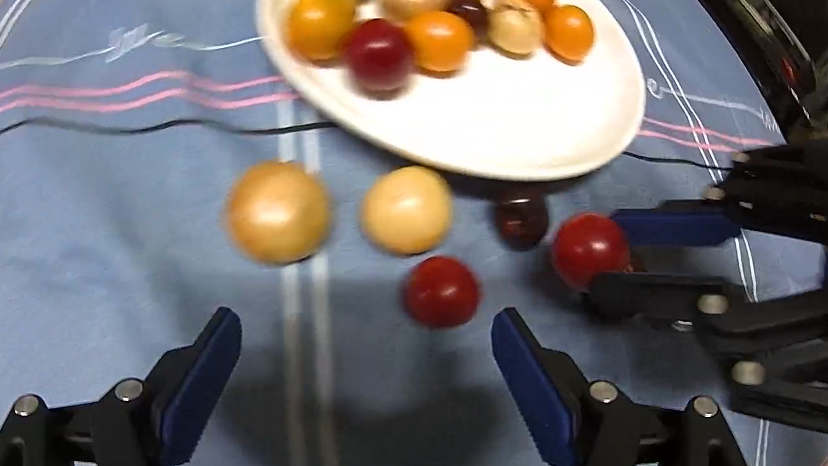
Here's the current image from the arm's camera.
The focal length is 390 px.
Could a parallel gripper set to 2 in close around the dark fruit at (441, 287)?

Yes

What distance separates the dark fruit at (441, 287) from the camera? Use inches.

6

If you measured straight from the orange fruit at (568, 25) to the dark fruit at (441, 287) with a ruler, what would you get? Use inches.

8

